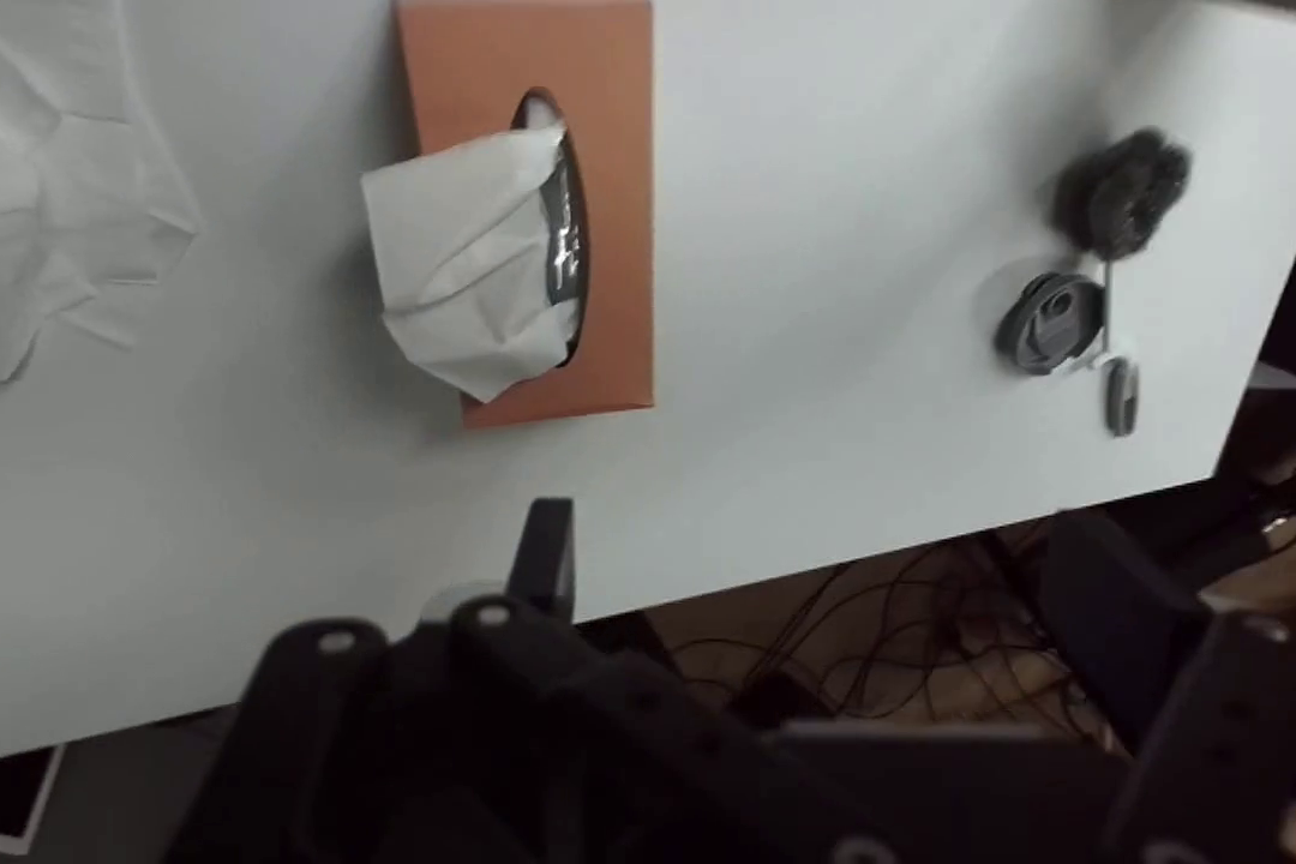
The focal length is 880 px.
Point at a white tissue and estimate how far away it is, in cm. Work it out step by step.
Location: (481, 331)
Edge pixels: (461, 145), (500, 393)
Span in pixels = √((500 − 461)² + (393 − 145)²) = 251 px
Physical span ≈ 13.6 cm
Depth = focal length × physical span / span in pixels = 880 × 13.6 / 251 = 47.7 cm
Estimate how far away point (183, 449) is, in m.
0.64
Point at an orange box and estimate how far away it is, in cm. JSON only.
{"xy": [497, 49], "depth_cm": 40.7}
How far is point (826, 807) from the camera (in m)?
0.07
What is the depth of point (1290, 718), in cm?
9.0
